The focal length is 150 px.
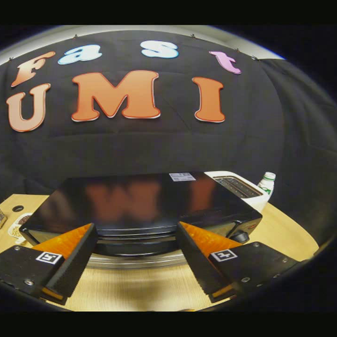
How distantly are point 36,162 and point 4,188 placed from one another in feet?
1.17

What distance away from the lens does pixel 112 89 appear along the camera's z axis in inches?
18.94

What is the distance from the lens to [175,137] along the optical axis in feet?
2.02

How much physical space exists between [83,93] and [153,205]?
1.776ft

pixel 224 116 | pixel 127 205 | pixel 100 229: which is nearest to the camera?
pixel 100 229

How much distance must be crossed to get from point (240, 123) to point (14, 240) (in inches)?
39.79

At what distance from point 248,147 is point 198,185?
562mm

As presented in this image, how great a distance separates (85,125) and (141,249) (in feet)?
1.81

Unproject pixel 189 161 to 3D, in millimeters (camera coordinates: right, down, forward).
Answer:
(93, -32, 670)

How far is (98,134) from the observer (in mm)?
539

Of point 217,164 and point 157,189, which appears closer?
point 157,189

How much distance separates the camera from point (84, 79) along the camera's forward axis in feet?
1.42

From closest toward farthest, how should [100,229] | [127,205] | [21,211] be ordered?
[100,229] < [127,205] < [21,211]

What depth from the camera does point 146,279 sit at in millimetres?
236

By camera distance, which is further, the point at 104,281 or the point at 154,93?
the point at 154,93

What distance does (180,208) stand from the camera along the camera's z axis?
0.745ft

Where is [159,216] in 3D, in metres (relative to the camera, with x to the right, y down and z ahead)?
(-0.010, 0.076, 0.203)

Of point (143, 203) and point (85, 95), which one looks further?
point (85, 95)

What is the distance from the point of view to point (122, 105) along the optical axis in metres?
0.52

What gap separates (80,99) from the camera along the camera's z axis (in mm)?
465

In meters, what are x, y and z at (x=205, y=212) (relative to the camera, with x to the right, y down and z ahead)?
(0.058, 0.074, 0.219)

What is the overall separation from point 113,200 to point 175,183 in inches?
5.32

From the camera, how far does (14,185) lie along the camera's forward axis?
508 mm
